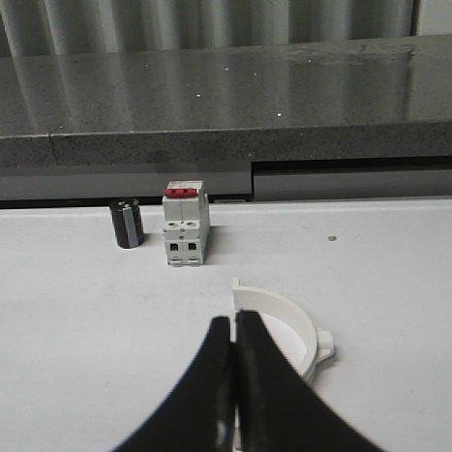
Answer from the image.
Prompt: how far r the fingers from the black cylinder
I need it in mm. A rough figure will do. Spell it out.
Response: Three hundred eighty-nine millimetres

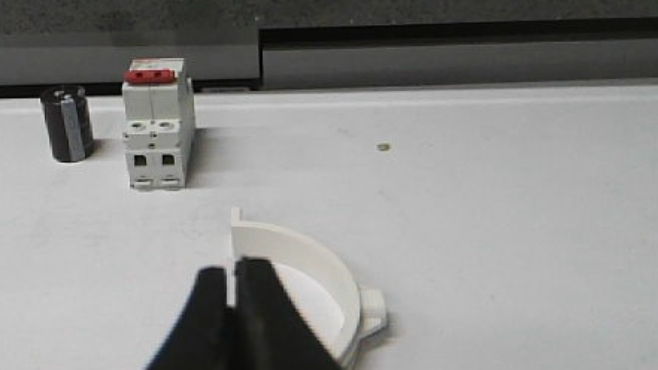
Prompt: how far r the fingers from the black cylinder
I need it in mm. A rough figure will do. Spell it out.
Response: Three hundred eighty-eight millimetres

